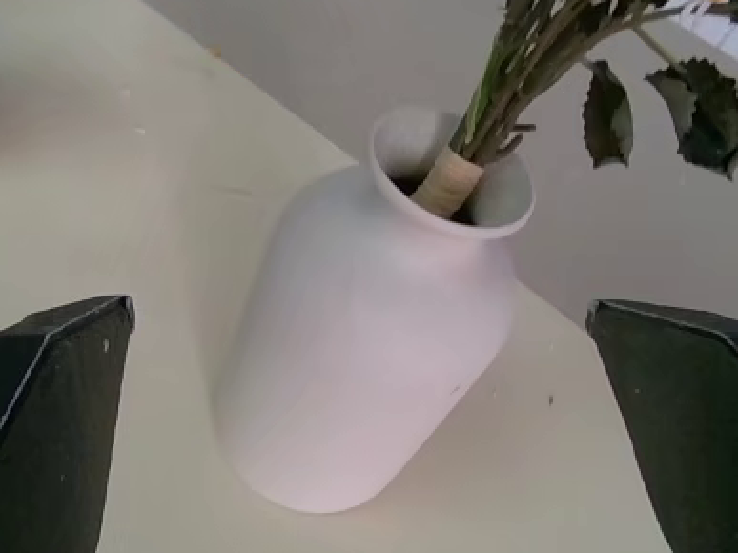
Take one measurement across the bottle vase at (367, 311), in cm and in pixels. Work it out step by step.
True size ≈ 7.2 cm
Opposite edges: (269, 240), (470, 386)
Apparent size = sqrt((470 - 269)^2 + (386 - 240)^2) = 248 px
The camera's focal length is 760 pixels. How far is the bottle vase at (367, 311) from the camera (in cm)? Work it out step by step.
Distance = focal length * true size / apparent size = 760 * 7.2 / 248 = 22.1 cm
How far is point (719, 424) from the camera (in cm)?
7.5
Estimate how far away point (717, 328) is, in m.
0.078
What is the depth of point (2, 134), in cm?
34.7
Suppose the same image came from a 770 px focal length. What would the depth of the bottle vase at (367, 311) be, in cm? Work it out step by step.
Distance = focal length * true size / apparent size = 770 * 7.2 / 248 = 22.4 cm
